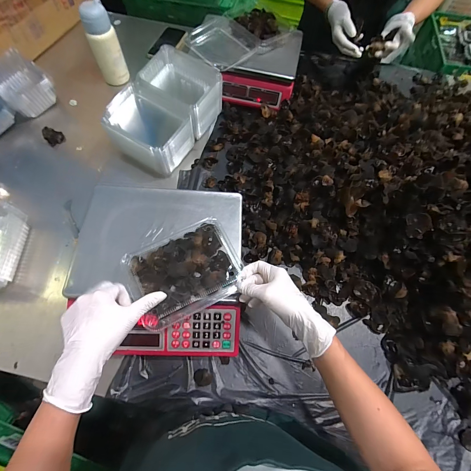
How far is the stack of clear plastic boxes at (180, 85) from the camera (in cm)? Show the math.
Opposite edges: (155, 53), (217, 117)
Physical size ~ 23.0 cm
Apparent size = sqrt((217 - 155)**2 + (117 - 53)**2) = 89 px
Focal length ~ 260 px
Depth = focal length * physical size / apparent size = 260 * 23.0 / 89 = 67.2 cm
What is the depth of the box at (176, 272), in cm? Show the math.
Opposite edges: (131, 296), (233, 249)
Physical size ~ 18.4 cm
Apparent size = sqrt((233 - 131)**2 + (296 - 249)**2) = 112 px
Depth = focal length * physical size / apparent size = 260 * 18.4 / 112 = 42.7 cm
